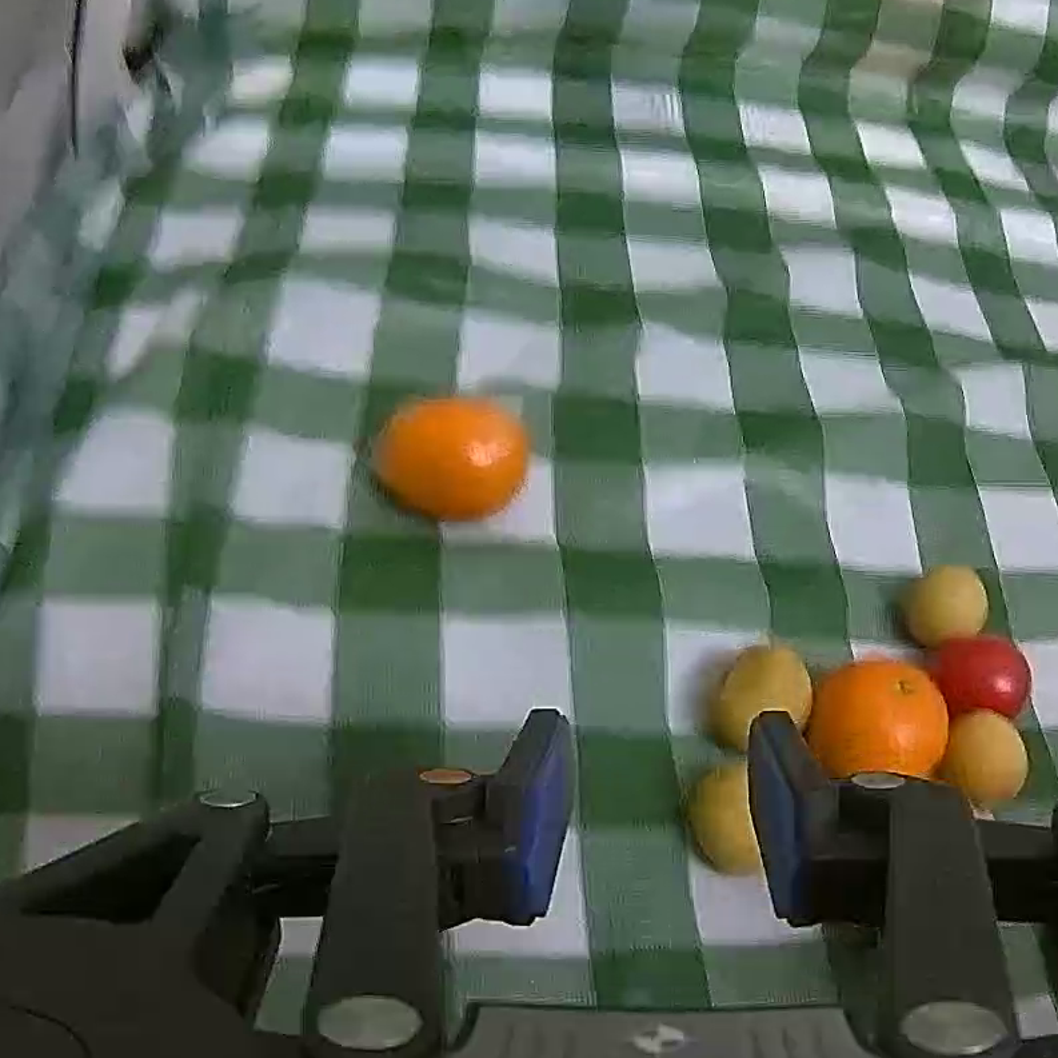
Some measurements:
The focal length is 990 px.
<question>To pan the camera from the orange at 444,455 toward the small yellow fruit at 949,606, which way should it turn, left or right?
(A) right
(B) left</question>
<answer>(A)</answer>
<question>Is the horizontal gap from the small yellow fruit at 949,606 to the left edge bigger than half the image width?
(A) yes
(B) no</question>
<answer>(A)</answer>
